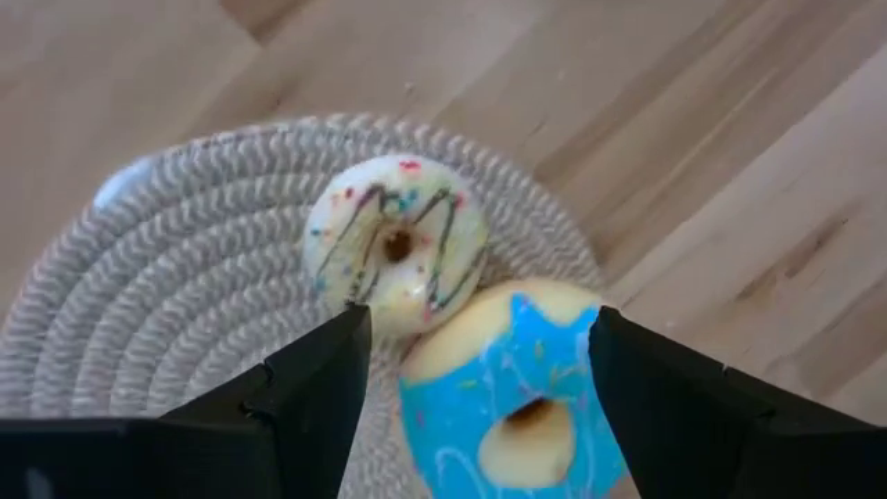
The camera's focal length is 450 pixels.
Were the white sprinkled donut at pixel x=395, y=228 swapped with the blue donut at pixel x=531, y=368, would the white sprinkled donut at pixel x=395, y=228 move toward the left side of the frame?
No
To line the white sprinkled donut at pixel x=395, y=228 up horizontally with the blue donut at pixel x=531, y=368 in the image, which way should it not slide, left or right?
Left
